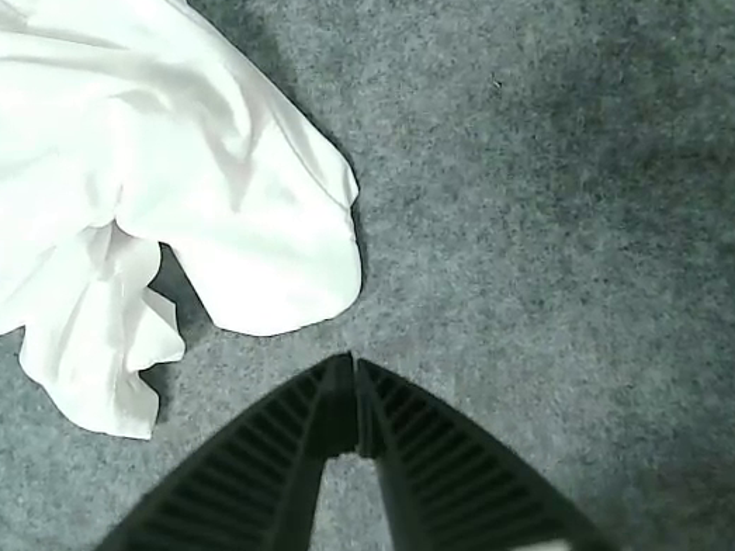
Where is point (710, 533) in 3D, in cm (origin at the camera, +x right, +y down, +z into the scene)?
(13.1, 9.8, 23.9)

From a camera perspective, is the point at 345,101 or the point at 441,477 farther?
the point at 345,101

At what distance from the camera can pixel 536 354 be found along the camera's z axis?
9.80 inches

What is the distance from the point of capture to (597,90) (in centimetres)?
24.0

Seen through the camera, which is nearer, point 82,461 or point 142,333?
point 142,333

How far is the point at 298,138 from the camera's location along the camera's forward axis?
250 millimetres

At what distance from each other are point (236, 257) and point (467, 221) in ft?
0.30

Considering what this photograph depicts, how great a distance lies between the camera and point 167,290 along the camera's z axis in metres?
0.28

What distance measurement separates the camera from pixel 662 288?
9.41 inches

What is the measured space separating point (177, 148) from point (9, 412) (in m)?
0.16

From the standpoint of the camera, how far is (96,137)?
0.22 metres

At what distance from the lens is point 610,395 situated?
244 mm

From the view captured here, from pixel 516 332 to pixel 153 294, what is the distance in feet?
0.50

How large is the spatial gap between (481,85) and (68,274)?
17.0cm

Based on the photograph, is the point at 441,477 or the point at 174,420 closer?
the point at 441,477

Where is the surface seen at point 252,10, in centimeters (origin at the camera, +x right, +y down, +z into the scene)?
(-4.8, -11.0, 26.5)

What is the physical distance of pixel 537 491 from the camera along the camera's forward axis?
0.297 ft
